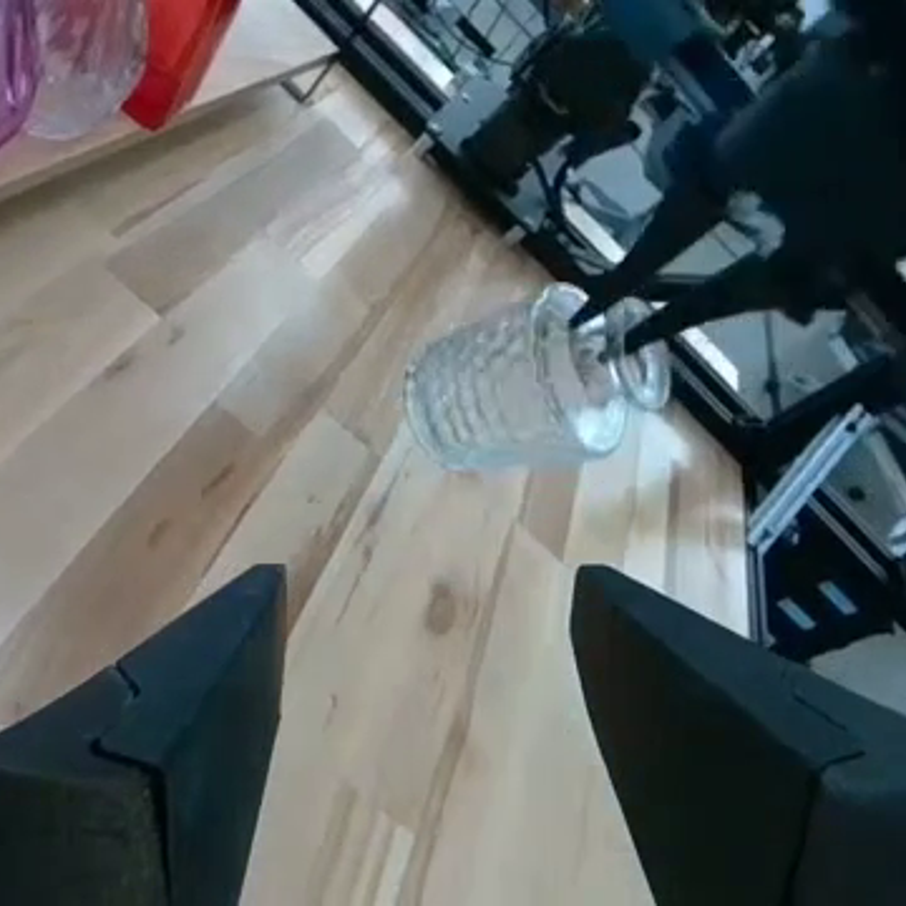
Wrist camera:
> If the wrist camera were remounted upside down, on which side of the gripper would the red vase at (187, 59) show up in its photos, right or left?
Right.
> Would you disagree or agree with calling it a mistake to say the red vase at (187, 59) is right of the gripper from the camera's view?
Agree.
